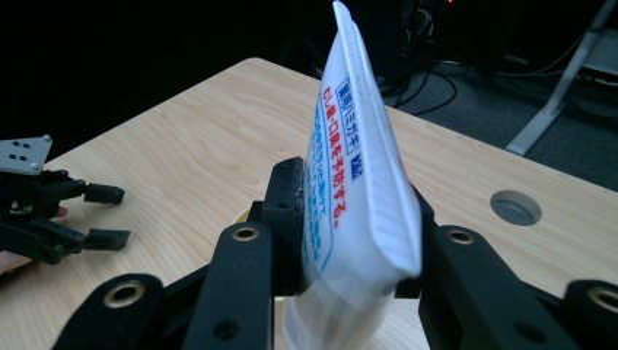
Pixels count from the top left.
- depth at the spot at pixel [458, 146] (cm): 41.7
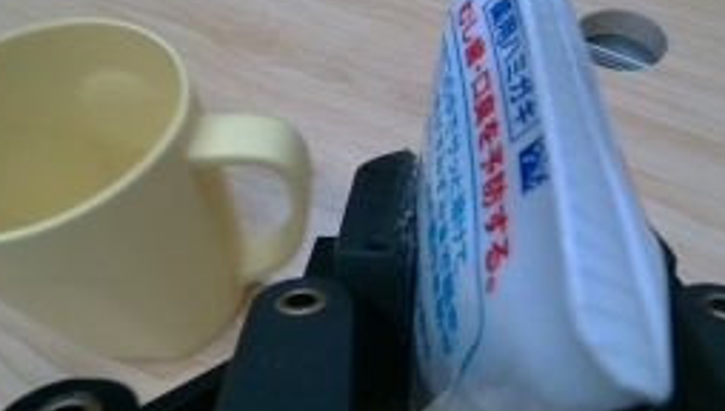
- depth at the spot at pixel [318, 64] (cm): 33.1
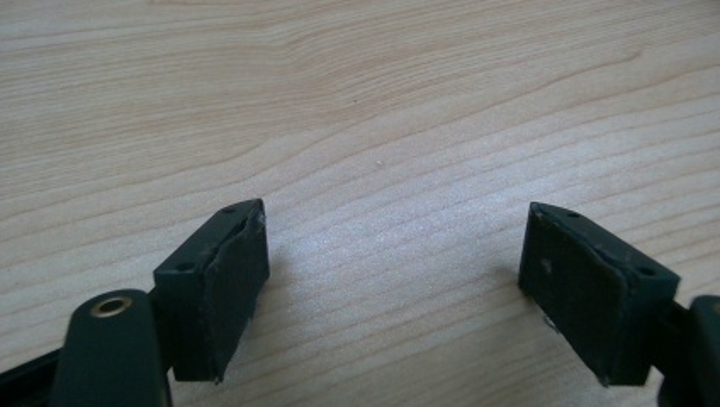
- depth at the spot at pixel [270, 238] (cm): 11.8
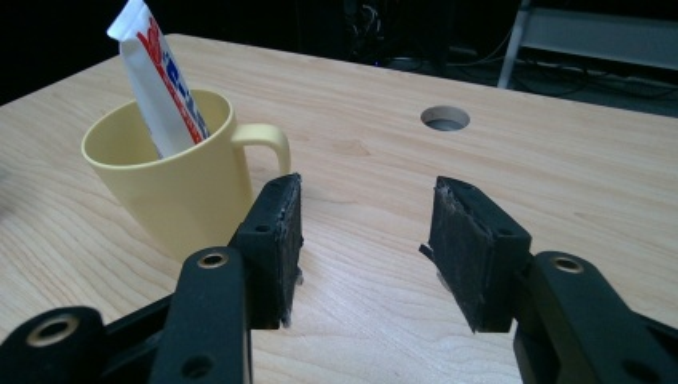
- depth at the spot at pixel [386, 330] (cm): 20.7
